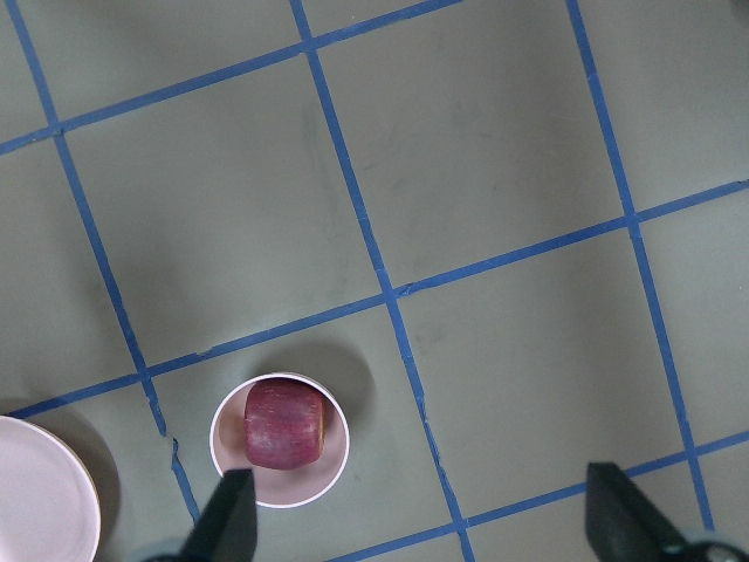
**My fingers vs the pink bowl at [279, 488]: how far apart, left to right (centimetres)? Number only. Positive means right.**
-10.3

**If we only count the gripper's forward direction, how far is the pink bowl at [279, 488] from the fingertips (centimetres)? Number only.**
31.3

